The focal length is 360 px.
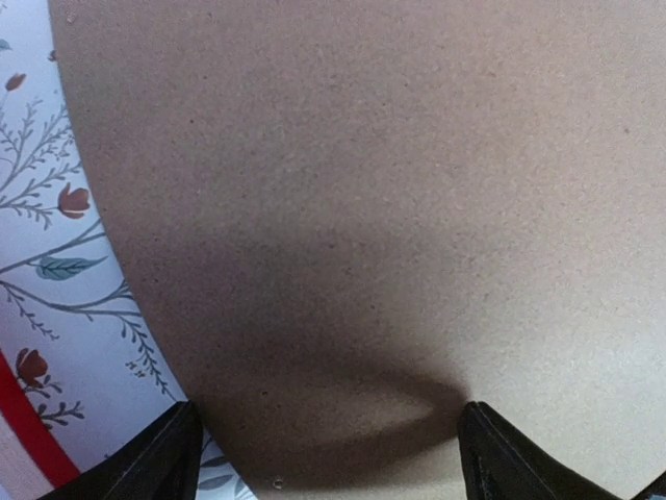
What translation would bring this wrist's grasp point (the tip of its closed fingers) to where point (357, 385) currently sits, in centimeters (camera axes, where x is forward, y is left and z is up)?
(0.5, -0.8, 1.1)

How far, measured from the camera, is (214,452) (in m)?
0.097

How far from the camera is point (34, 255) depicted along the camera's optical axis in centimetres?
8.2

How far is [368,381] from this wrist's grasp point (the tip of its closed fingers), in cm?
1.7

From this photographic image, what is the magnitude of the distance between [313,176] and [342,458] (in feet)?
0.286

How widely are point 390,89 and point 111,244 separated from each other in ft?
0.313

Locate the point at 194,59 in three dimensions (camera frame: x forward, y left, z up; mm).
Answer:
(94, 42, 57)

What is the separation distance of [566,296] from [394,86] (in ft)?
0.288

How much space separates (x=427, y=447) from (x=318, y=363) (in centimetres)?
4.8

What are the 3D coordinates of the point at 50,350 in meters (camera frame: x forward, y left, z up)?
(0.080, 0.084, -0.031)

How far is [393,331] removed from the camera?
9.8 cm

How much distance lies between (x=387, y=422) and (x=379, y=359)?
22mm

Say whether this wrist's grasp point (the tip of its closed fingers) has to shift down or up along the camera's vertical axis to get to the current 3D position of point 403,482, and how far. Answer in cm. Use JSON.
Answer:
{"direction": "down", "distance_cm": 2.9}

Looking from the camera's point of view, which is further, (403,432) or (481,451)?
(403,432)

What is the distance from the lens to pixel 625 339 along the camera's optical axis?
4.02 inches

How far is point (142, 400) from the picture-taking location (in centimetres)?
9.0

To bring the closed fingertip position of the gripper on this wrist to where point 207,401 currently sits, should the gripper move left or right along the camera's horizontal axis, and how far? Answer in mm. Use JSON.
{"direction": "left", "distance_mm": 38}

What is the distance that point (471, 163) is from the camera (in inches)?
3.86

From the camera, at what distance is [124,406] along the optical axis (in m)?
0.087

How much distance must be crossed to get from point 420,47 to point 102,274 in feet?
0.393

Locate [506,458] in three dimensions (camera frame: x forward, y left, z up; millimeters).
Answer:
(65, -41, -49)

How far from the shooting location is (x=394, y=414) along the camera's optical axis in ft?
0.325

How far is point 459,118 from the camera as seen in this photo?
0.098 m
